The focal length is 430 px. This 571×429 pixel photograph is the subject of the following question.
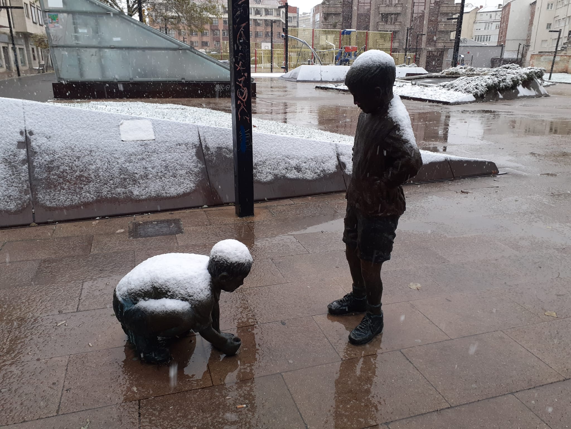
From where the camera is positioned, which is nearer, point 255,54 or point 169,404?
point 169,404

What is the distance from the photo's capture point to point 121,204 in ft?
16.5

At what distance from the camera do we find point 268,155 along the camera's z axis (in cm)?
577

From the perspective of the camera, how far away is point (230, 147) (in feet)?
18.6

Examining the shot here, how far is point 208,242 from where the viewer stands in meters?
4.33

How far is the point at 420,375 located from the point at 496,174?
18.5 feet

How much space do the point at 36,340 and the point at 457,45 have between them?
95.1 feet

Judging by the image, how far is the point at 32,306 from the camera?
10.2ft

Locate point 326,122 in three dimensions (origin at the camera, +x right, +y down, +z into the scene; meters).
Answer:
(1.12, -2.53, 11.74)

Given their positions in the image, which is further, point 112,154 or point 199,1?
point 199,1

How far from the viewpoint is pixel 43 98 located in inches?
513

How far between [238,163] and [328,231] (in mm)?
1295

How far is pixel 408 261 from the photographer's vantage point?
399 cm

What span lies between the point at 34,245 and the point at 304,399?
328 cm

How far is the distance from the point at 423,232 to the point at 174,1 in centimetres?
2202

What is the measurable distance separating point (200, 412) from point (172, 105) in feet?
32.5

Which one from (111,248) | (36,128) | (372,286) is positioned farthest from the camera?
(36,128)

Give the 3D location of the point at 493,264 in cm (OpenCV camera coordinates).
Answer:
(192, 46, 394)

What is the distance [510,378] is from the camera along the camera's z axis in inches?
96.7

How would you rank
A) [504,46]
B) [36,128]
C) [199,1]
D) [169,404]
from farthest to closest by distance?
[504,46] > [199,1] > [36,128] > [169,404]

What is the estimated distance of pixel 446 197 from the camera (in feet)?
19.7

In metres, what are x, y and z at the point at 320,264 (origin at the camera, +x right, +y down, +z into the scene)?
(0.32, 0.46, 3.91)

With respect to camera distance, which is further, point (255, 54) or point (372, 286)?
point (255, 54)
